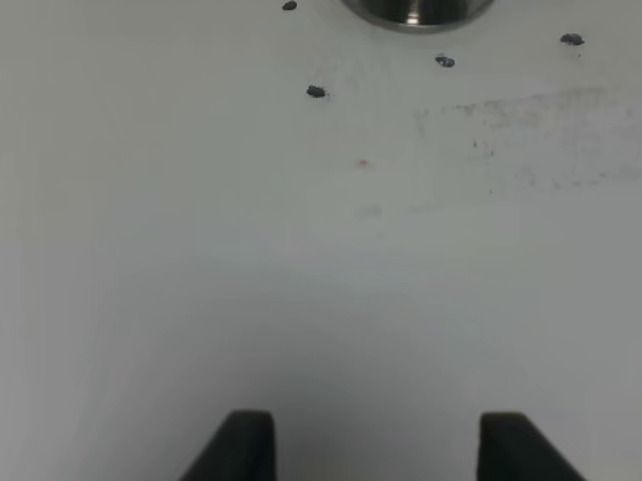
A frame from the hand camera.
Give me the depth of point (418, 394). around 34.9 centimeters
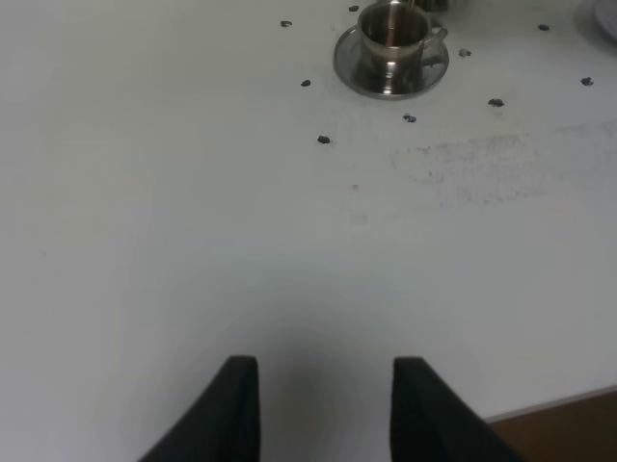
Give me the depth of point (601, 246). around 38.2 centimeters
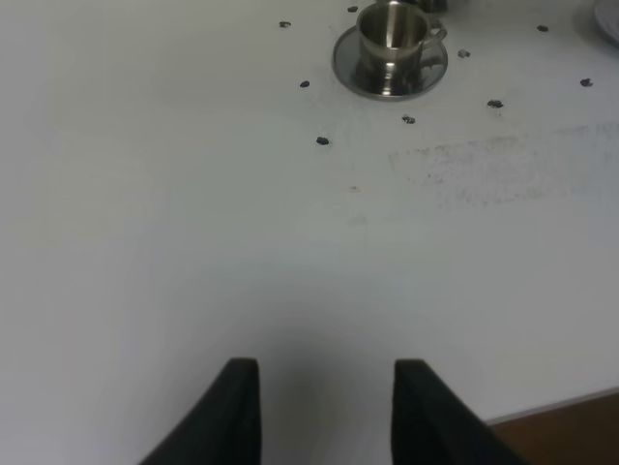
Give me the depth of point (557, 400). around 33.0 centimeters
